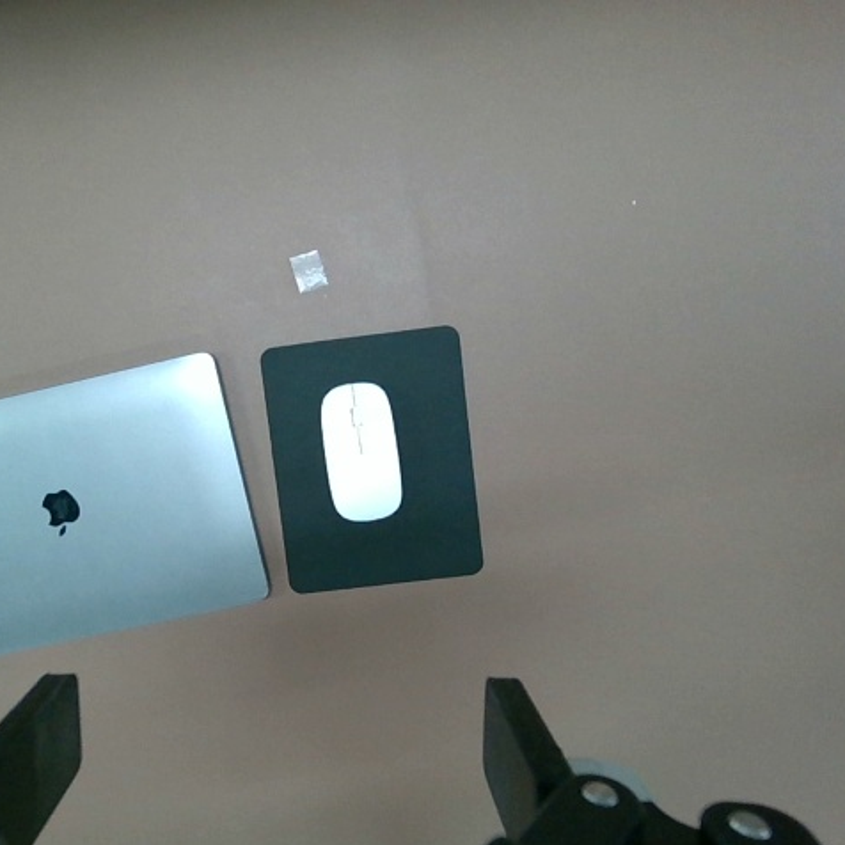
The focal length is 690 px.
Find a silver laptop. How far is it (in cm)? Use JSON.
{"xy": [75, 510], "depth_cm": 57.6}
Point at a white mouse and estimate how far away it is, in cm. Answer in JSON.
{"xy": [359, 434], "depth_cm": 56.8}
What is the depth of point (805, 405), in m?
0.553
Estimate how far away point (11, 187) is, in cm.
56.2
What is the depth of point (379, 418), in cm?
56.6
